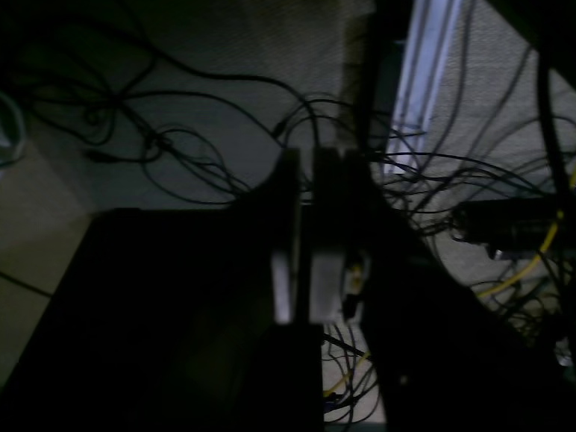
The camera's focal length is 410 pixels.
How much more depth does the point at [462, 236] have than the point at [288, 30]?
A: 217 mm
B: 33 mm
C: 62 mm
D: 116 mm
A: 217 mm

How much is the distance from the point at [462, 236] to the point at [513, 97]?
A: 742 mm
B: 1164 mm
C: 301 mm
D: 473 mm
C: 301 mm

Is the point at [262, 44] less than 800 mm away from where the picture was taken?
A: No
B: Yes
B: Yes

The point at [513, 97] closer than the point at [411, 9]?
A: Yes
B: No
B: No

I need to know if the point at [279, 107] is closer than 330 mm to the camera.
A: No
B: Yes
A: No

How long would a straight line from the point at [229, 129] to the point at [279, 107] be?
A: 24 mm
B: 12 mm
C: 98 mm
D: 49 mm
C: 98 mm

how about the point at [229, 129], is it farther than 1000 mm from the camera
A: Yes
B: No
B: No

